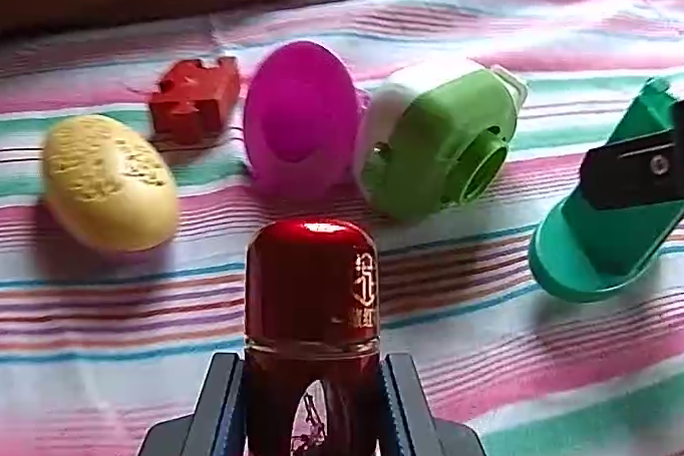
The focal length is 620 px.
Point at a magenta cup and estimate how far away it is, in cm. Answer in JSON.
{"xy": [297, 130], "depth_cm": 21.4}
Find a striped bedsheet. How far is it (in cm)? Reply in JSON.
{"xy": [675, 407], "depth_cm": 15.2}
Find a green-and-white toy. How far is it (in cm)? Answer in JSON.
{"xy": [435, 140], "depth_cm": 18.4}
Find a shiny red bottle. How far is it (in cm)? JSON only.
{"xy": [313, 279], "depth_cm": 10.4}
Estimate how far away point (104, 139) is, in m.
0.200
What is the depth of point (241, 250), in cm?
19.7
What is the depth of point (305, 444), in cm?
9.9
